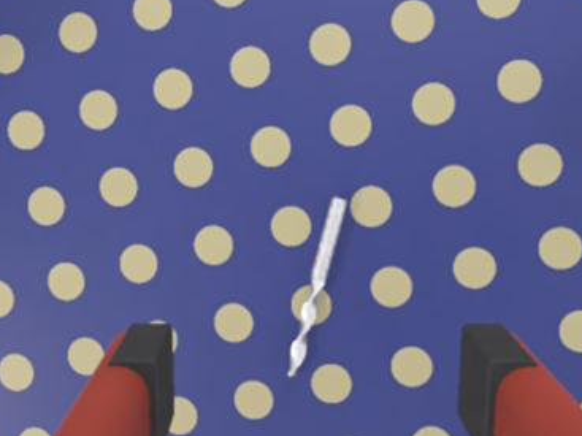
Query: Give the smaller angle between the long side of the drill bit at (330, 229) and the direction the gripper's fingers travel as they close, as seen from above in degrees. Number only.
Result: 75
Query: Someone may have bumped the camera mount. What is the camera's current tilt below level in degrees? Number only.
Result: 82
